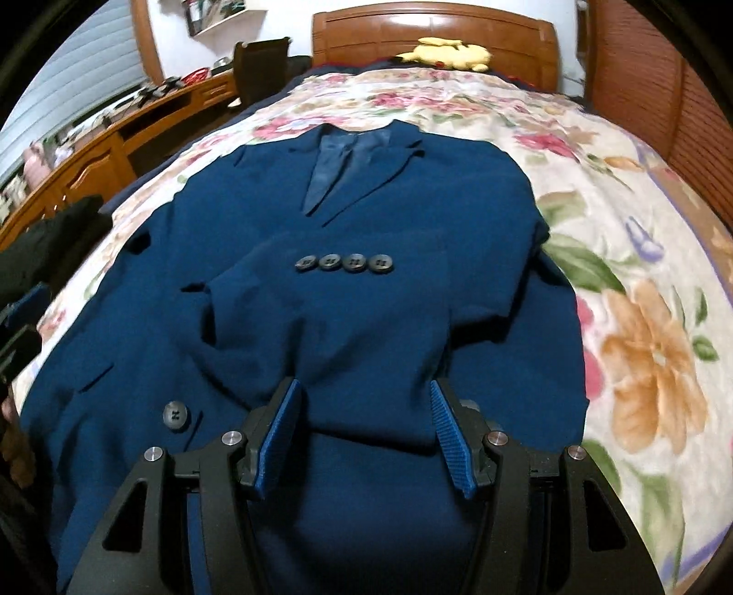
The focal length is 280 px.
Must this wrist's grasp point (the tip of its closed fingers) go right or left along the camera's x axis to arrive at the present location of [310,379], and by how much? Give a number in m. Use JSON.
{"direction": "left", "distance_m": 0.027}

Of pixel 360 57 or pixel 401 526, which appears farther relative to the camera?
pixel 360 57

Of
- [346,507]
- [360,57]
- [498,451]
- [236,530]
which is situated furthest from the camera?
[360,57]

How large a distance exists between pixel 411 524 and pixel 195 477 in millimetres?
77

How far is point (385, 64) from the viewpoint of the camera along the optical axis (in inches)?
42.36

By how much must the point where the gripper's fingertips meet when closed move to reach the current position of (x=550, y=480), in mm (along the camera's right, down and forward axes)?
(48, 12, -72)

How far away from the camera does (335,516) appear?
0.286 feet

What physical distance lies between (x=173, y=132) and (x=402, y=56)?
1.224 m

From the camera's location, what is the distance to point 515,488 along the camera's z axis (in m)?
0.050

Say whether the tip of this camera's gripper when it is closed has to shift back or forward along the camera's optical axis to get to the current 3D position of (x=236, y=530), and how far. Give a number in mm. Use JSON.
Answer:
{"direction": "back", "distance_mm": 90}

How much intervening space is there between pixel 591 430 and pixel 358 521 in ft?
0.422

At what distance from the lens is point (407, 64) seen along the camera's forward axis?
1050 millimetres

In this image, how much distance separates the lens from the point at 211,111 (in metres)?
1.238

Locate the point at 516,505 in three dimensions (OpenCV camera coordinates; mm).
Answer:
(31, 44, 45)

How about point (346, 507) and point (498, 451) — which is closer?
point (498, 451)

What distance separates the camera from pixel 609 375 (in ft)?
0.432

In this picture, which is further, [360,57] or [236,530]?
[360,57]

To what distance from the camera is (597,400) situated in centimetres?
12.3

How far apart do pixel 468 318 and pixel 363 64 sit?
1.635m

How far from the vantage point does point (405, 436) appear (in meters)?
0.102

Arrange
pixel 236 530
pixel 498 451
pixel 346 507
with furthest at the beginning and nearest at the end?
1. pixel 346 507
2. pixel 498 451
3. pixel 236 530

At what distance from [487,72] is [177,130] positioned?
1631 millimetres

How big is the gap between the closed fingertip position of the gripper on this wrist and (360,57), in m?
1.666

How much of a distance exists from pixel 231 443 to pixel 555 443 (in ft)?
0.422

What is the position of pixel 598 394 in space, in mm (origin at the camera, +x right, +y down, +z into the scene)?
(133, 54, 125)

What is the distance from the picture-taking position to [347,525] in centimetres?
8.5

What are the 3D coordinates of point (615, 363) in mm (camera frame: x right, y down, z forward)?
(159, 40, 136)
